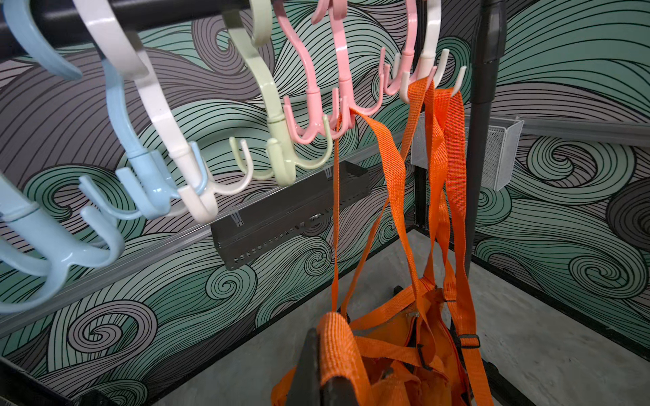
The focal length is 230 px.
Q: Please verify whether the lens is less than 10 inches from the green hook at column 281, row 165. Reply YES or NO.
A: YES
Q: What distance is the spot at column 210, row 38 from the camera at?
A: 18.4 inches
Q: From the camera's point of view, is the spot at column 88, row 163 or the spot at column 196, row 251 farther away?
A: the spot at column 196, row 251
